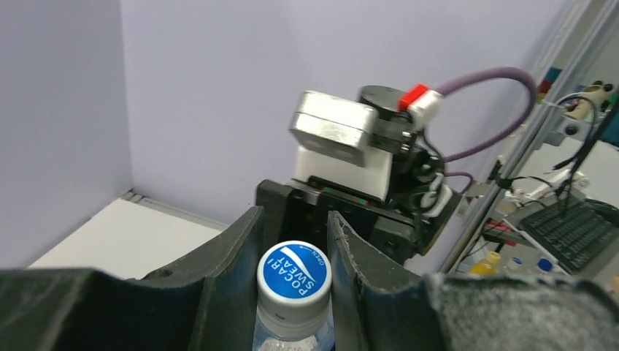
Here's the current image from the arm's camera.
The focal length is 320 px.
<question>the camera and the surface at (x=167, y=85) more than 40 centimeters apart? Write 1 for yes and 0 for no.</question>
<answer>1</answer>
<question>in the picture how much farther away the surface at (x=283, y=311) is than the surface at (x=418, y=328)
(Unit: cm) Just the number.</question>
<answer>7.9</answer>
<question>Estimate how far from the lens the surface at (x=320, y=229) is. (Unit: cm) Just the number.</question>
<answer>19.9</answer>
